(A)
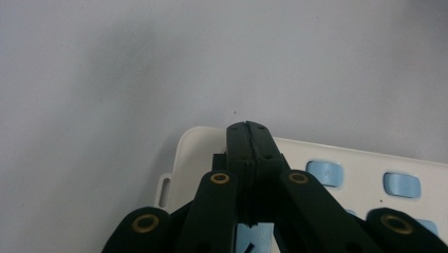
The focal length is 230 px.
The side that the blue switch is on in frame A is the right.
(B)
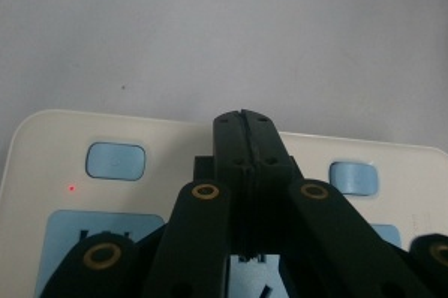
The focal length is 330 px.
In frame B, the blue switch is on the right.
